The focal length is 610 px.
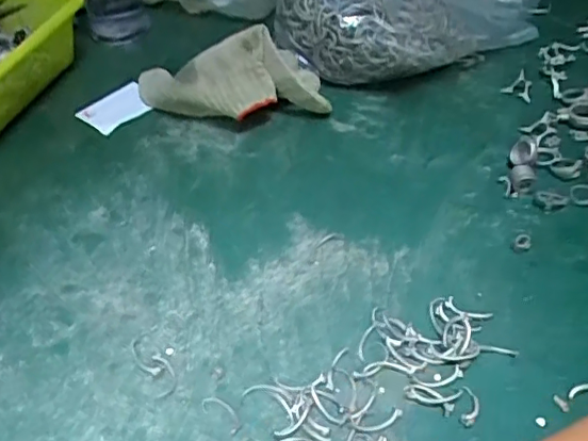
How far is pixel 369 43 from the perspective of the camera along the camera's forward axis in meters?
0.572

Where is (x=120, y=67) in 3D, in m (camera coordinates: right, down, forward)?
(-0.189, -0.167, 0.673)

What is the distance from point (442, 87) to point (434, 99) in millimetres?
19

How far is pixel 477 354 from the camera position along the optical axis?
0.379 meters

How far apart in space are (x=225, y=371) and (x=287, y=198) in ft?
0.533

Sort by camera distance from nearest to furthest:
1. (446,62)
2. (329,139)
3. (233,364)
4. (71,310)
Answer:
1. (233,364)
2. (71,310)
3. (329,139)
4. (446,62)

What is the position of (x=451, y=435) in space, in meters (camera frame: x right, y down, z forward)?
(0.089, 0.121, 0.347)

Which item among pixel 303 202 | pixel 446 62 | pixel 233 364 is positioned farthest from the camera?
pixel 446 62

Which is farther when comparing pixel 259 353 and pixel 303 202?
pixel 303 202

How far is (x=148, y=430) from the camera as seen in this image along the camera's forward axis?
36.2cm

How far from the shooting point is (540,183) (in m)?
0.479

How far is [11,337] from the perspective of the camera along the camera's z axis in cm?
41.6

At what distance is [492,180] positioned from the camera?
0.494 m

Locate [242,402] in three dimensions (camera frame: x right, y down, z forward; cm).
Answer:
(-3.1, 11.0, 37.1)

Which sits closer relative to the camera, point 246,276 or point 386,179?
point 246,276

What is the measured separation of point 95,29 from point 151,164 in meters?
0.261

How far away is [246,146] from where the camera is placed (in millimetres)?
548

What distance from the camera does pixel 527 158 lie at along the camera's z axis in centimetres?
49.6

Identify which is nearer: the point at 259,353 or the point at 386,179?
the point at 259,353

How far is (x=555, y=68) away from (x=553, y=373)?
352 millimetres

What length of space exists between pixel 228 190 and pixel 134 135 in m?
0.126

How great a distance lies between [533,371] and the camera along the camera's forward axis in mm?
371

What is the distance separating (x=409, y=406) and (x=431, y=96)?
1.084ft
